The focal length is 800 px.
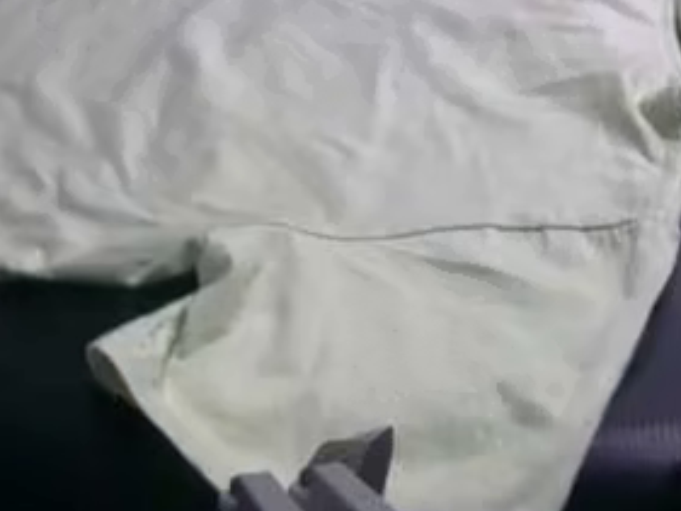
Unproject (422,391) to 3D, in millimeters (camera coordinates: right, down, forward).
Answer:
(28, 45, 263)

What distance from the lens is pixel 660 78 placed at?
0.357 m

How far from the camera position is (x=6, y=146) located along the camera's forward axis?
1.502ft

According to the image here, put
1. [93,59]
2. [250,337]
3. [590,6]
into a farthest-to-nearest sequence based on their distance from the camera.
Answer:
1. [93,59]
2. [590,6]
3. [250,337]

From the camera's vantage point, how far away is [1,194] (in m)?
0.417

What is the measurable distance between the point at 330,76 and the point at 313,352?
211mm

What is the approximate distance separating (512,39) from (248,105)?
14.9cm

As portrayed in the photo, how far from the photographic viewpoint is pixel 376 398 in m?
0.265

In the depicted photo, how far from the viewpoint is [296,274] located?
0.312 meters

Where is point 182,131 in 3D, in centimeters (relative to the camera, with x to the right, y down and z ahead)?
(-7.7, -6.3, 43.2)

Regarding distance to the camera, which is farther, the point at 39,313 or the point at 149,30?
the point at 149,30

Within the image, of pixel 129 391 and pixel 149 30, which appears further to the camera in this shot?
pixel 149 30

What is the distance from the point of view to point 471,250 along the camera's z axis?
1.021 feet

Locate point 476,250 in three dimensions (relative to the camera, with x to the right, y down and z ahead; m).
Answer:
(0.054, -0.002, 0.311)

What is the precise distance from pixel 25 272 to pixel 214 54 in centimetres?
19.4

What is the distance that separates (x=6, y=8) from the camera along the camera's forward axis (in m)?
0.642

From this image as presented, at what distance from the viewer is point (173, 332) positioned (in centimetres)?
29.9

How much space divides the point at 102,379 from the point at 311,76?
221 millimetres

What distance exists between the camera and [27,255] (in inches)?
14.53

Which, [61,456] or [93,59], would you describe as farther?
[93,59]

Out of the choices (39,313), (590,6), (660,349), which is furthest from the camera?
(590,6)

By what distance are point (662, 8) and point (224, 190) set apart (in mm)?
257

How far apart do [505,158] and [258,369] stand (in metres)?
0.150
